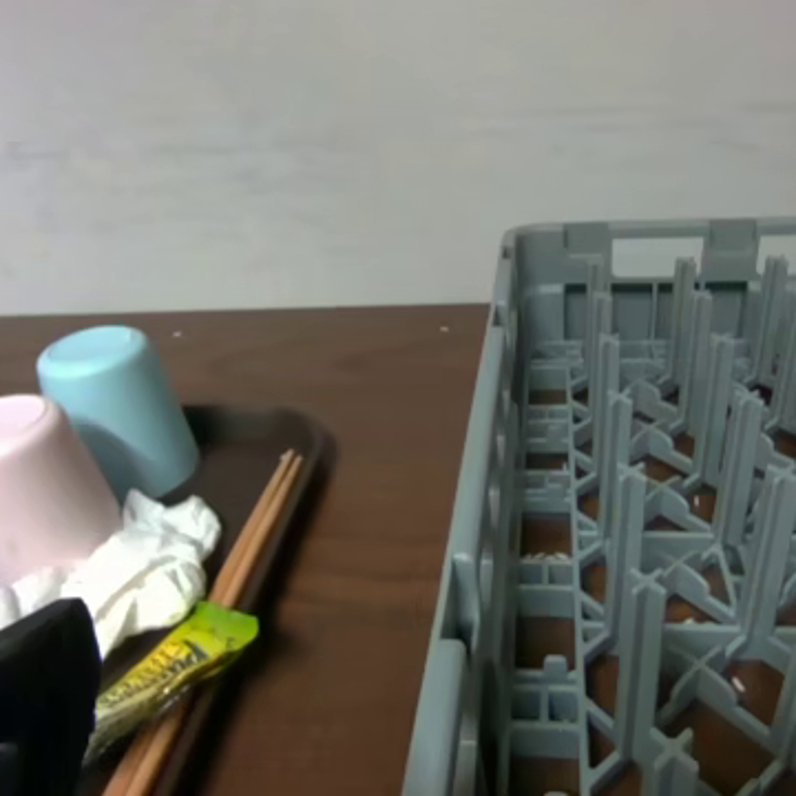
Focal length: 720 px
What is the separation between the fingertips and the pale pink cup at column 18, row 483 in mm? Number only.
290
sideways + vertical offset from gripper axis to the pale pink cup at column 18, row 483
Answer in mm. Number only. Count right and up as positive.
[-197, -91]
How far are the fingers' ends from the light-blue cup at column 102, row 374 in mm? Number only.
333
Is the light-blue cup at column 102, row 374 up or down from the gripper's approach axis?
down
